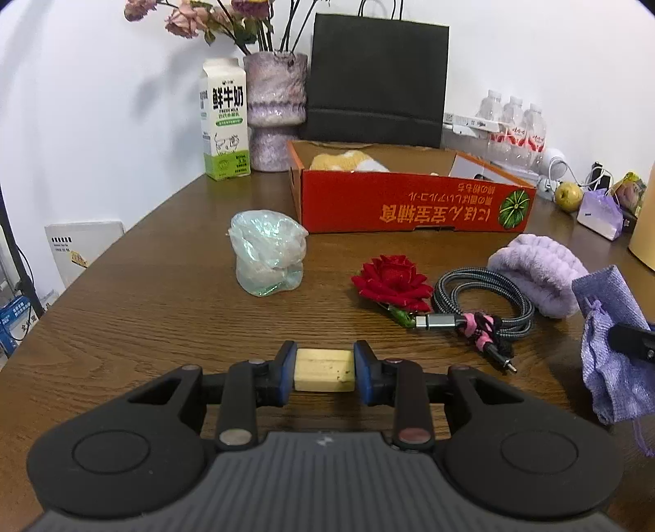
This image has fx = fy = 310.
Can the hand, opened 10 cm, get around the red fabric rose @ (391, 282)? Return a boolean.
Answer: True
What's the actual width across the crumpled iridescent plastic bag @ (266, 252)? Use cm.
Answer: 5.4
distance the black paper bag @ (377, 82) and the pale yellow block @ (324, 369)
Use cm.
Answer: 52.0
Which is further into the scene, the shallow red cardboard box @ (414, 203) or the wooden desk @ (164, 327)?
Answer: shallow red cardboard box
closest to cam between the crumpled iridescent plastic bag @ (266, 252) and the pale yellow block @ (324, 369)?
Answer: pale yellow block
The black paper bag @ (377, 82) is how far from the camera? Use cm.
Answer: 46.8
